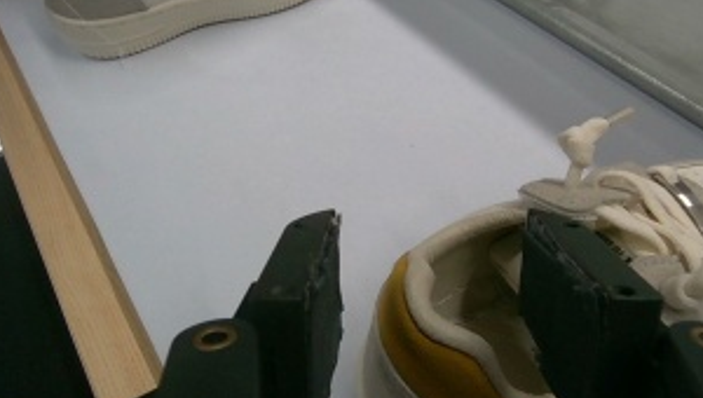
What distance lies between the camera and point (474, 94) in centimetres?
25.3

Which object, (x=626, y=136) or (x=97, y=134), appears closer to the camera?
(x=626, y=136)

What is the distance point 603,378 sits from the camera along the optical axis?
0.068m

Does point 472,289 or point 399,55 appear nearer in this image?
point 472,289

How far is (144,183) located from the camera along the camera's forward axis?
230 mm

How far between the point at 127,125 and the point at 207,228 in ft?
0.262

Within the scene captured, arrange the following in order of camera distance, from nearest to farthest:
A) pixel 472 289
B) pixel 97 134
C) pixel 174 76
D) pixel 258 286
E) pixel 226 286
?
1. pixel 258 286
2. pixel 472 289
3. pixel 226 286
4. pixel 97 134
5. pixel 174 76

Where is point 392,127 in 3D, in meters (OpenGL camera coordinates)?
(0.020, 0.033, -0.241)

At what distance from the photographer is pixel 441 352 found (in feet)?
0.360

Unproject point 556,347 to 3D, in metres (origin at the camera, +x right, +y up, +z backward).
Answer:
(0.033, -0.024, -0.080)

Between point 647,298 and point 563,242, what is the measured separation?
2.0 centimetres

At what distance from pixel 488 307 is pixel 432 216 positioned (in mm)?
82

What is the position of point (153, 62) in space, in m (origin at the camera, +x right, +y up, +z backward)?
(-0.106, 0.073, -0.285)

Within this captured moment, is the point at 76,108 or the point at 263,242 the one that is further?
the point at 76,108

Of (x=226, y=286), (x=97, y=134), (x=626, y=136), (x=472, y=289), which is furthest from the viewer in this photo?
(x=97, y=134)

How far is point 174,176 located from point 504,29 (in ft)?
0.636

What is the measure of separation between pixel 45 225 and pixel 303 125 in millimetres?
123

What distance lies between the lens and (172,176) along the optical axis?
231mm

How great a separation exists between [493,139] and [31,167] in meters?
0.224

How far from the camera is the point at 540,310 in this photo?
0.283ft

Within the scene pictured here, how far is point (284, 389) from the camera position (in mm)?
72

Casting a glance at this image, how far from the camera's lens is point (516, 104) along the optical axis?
0.247 metres

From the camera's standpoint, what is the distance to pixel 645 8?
0.288m
